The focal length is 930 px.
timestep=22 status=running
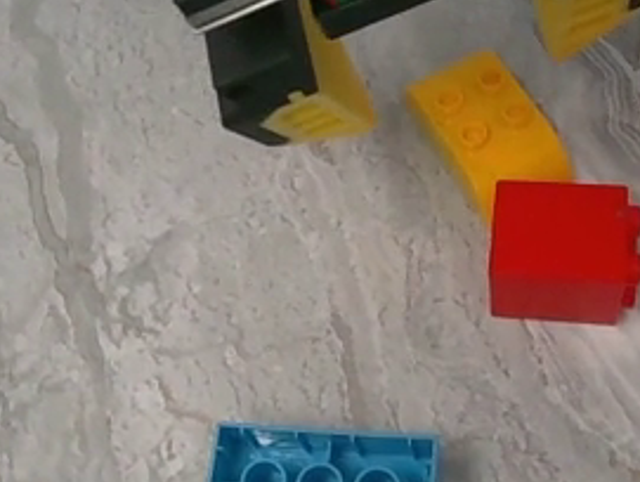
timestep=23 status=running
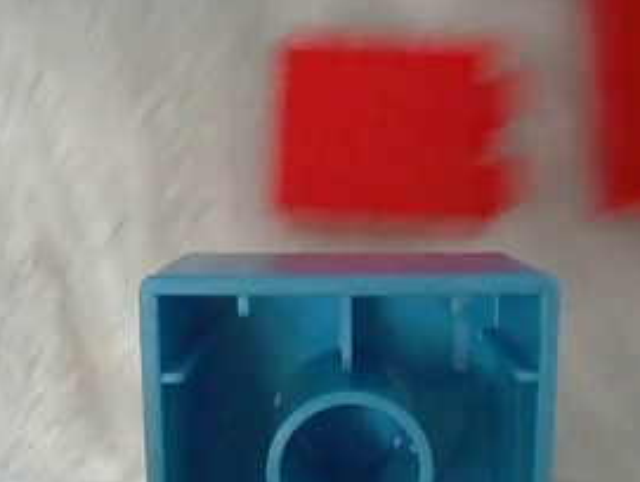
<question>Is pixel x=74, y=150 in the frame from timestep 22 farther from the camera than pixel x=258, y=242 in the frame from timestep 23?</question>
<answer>Yep.</answer>
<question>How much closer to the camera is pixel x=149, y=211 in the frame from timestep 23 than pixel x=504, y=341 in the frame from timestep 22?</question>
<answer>94 mm.</answer>
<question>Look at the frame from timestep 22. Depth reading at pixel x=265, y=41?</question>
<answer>214 mm.</answer>
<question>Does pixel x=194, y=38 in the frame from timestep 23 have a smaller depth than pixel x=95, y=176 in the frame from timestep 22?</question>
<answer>Yep.</answer>
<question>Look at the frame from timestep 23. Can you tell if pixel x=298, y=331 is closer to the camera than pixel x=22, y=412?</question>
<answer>Yep.</answer>
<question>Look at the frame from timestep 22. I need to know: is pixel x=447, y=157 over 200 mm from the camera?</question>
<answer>Yep.</answer>
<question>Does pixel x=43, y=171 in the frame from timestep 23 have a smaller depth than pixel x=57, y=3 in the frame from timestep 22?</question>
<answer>Yep.</answer>
